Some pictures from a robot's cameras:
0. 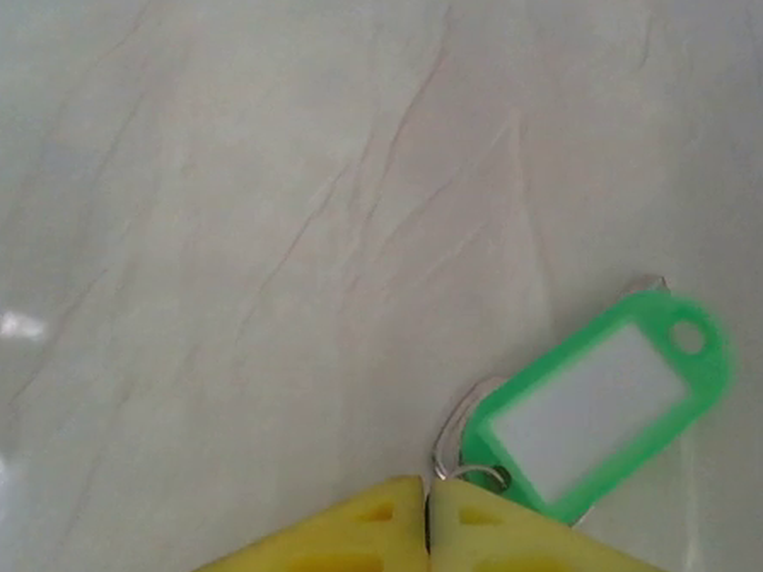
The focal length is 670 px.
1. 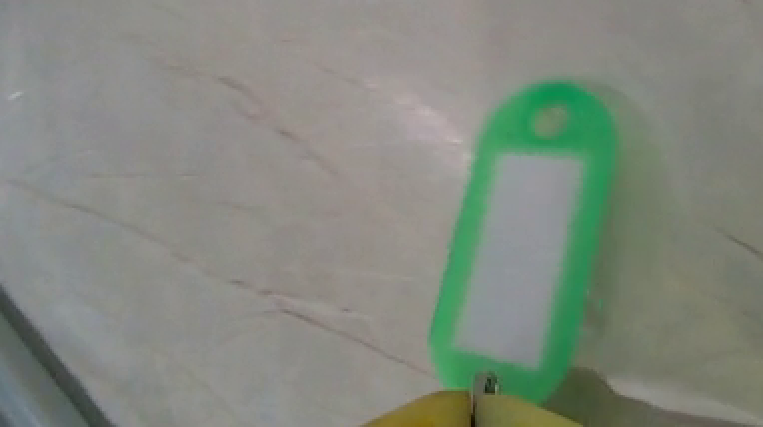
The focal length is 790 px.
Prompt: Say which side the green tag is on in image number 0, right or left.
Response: Right.

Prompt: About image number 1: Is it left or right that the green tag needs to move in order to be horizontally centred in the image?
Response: Left.

